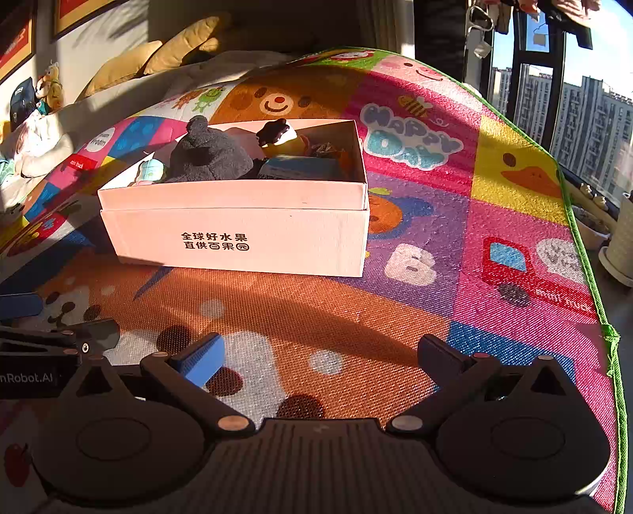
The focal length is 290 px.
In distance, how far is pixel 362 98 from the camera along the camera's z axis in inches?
14.88

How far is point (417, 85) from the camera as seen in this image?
38.8 centimetres

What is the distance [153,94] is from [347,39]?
76.3cm

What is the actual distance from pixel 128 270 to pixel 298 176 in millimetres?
158

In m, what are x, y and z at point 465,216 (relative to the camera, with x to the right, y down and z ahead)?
(0.148, -0.052, 0.273)

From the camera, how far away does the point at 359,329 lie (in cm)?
16.6

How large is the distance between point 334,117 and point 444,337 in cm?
32.9

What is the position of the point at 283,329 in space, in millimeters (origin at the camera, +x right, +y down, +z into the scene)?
(-21, 36, 166)

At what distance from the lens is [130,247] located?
195mm

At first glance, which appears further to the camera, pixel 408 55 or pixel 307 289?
pixel 408 55

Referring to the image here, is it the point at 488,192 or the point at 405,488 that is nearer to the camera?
the point at 405,488

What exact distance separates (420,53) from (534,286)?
945 millimetres

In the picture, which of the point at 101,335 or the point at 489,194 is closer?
the point at 101,335

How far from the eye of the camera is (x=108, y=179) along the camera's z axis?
1.274 feet

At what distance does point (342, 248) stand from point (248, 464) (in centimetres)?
14.8

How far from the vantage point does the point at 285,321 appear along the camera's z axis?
0.557ft

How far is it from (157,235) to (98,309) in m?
0.07

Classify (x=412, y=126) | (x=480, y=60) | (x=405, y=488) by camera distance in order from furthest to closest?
(x=480, y=60) > (x=412, y=126) > (x=405, y=488)

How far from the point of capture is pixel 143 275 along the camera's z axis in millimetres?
200

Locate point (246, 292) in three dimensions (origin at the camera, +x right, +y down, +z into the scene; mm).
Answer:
(-48, 17, 187)

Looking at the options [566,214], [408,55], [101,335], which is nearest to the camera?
[101,335]

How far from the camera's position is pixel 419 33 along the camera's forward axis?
717 mm

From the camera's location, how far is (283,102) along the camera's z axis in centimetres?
38.3
